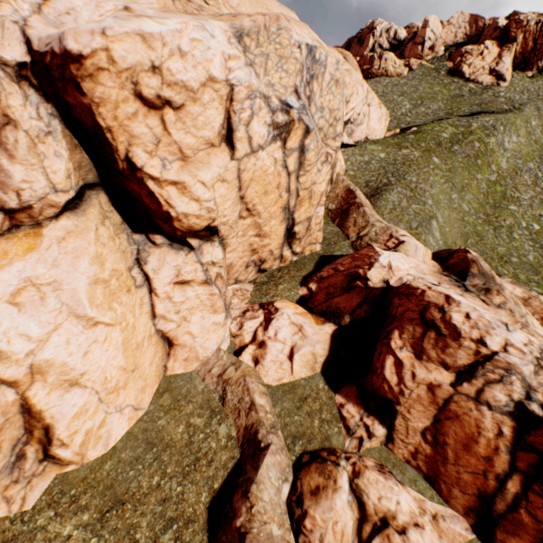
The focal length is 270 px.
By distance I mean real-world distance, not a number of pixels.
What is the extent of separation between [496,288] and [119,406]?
26729mm

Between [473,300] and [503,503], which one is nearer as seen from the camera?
[503,503]

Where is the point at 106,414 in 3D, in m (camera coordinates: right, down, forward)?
(-7.43, 6.44, 12.23)

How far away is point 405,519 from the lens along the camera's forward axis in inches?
433

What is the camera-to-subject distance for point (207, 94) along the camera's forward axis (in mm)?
12500

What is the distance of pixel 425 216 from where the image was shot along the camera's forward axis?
28.6 m

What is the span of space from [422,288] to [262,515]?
13.4m

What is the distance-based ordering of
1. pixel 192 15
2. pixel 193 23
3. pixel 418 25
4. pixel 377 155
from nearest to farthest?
pixel 193 23, pixel 192 15, pixel 377 155, pixel 418 25

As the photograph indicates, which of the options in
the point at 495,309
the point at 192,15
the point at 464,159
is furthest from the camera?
the point at 464,159

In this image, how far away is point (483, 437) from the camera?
12320 millimetres

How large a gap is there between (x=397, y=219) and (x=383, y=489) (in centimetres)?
2347

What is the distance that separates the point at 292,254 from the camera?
23031 mm

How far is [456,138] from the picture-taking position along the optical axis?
3934cm

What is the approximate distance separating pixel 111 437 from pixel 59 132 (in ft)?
44.3

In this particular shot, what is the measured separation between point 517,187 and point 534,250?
1240 cm

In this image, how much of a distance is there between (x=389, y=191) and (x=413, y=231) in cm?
568

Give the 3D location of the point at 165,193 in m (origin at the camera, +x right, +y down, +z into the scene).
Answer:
(-4.98, -3.66, 12.81)

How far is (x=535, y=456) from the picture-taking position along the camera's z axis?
11.5m

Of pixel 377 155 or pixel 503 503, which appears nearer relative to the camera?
pixel 503 503

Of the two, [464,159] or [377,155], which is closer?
[377,155]

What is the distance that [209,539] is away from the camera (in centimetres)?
1051

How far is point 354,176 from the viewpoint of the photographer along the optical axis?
107 feet

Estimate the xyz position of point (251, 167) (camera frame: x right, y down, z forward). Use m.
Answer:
(-1.08, -5.66, 14.77)
